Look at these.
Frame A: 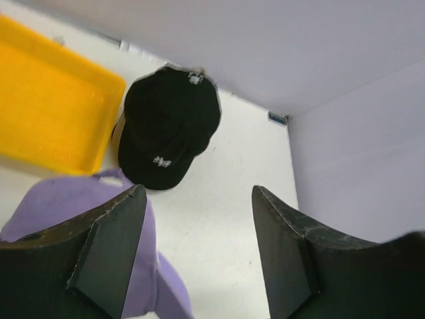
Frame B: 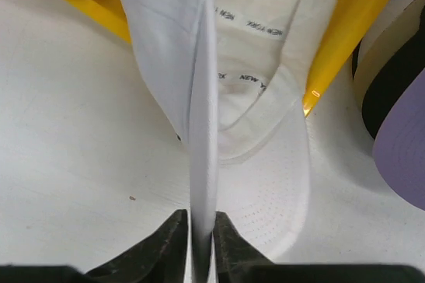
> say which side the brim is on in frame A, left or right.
left
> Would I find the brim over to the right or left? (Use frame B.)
right
